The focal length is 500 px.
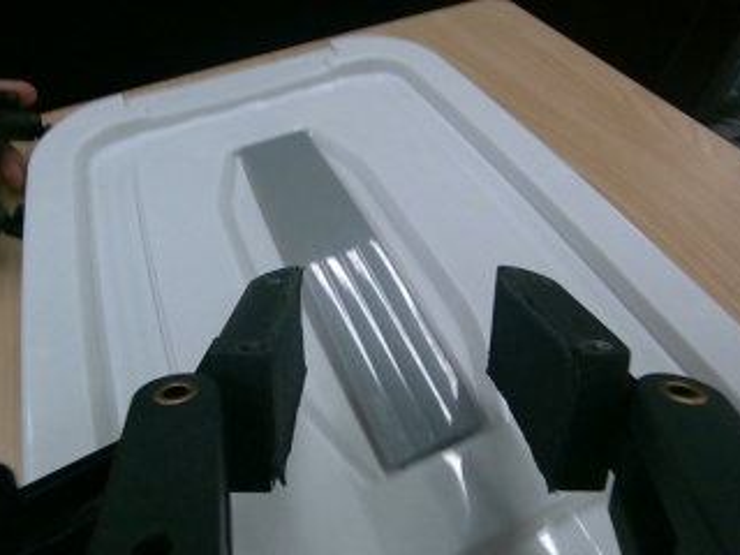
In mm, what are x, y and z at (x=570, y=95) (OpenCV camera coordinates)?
(169, -154, 429)

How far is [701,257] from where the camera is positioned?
0.313 metres

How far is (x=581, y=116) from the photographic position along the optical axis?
40.9 centimetres

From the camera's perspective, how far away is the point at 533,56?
0.471 m

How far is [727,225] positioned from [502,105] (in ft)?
0.615

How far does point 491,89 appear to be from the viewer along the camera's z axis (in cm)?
43.9

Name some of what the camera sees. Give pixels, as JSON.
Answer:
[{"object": "grey handle", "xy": [354, 313]}, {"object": "white box lid", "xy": [156, 232]}]

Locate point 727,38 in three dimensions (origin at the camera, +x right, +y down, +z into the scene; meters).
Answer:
(0.820, -0.550, 1.167)

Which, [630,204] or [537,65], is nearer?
[630,204]

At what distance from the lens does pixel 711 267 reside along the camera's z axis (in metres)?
0.309

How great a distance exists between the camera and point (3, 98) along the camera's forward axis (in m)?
0.330

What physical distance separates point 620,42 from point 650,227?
1087mm

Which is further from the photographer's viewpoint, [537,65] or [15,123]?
[537,65]

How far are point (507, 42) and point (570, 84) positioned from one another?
0.285 ft

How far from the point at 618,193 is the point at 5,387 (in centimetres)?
39.8

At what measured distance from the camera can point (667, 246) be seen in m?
0.320

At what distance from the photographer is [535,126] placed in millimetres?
403
